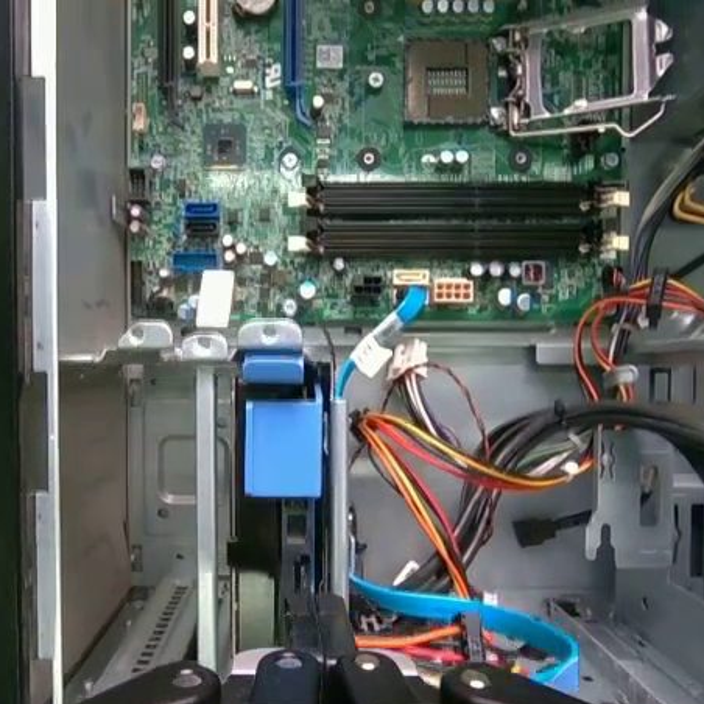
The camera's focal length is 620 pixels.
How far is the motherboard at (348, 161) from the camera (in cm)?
30.6
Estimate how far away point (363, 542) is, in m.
0.32
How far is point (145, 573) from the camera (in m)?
0.33
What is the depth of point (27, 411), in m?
0.16
